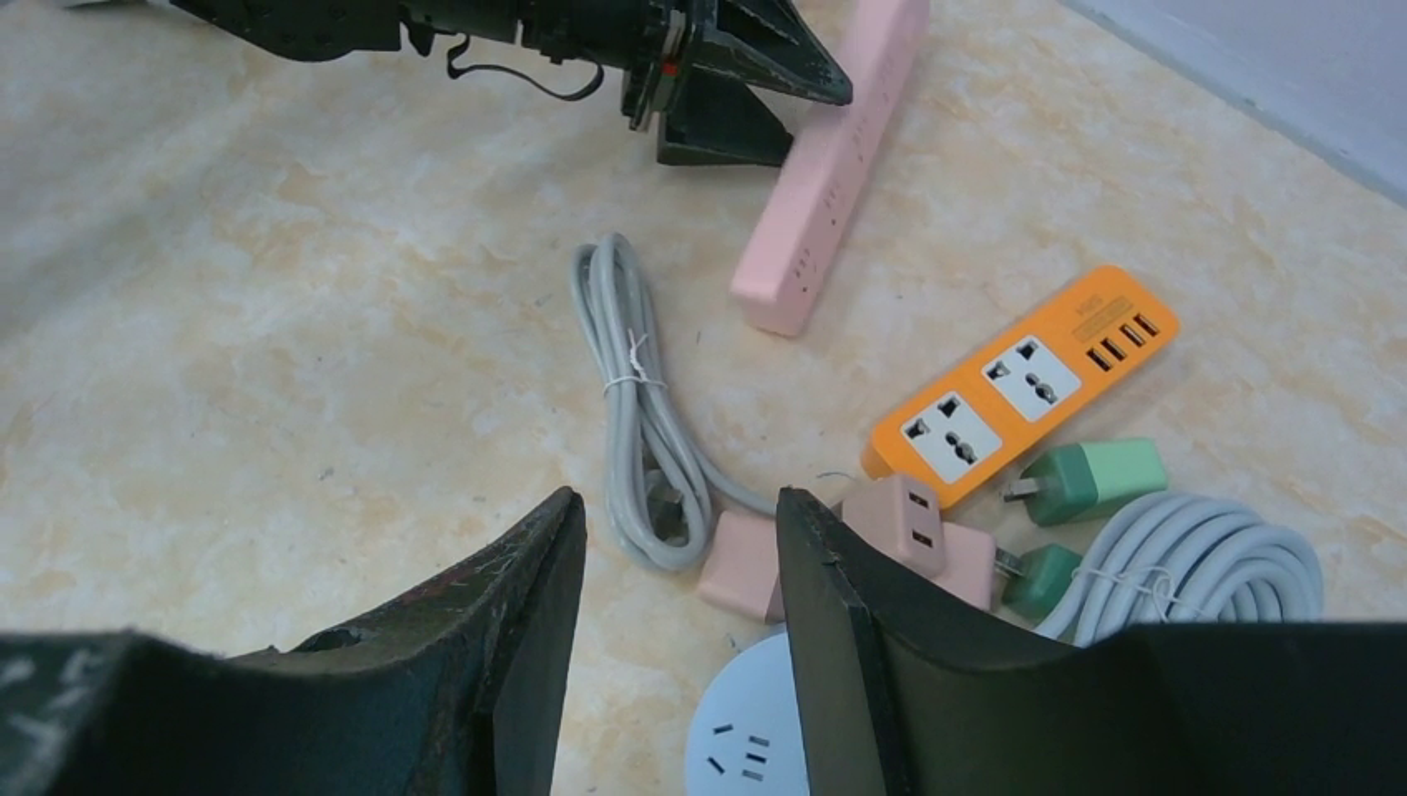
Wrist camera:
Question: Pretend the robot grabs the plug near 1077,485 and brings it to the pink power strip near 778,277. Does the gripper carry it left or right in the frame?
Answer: Left.

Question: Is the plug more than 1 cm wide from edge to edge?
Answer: Yep.

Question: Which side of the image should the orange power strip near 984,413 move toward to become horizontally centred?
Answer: Left.

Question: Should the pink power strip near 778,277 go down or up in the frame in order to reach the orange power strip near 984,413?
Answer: Down.

